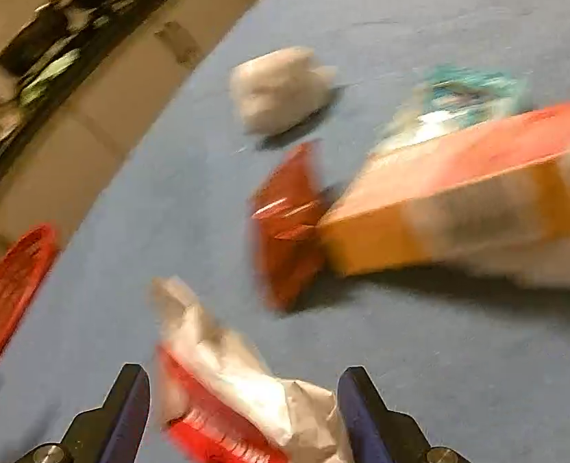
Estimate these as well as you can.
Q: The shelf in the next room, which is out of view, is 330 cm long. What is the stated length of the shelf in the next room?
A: The shelf in the next room is stated to be 330 cm long.
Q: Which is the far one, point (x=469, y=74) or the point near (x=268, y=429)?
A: point (x=469, y=74)
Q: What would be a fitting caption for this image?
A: A gripper hovers over crumpled packaging and a box on a blue-grey surface.
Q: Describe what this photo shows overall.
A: A gripper's dark fingertips reach in from the bottom of the view over a blue-grey surface scattered with small items. Among them are a crumpled tan and red packet, a shiny brownish-red wrapper, a white wad, an orange box and a teal and white packet. Part of a red object and a beige area can be seen off to the left.
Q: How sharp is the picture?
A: Blurry, with visible motion blur
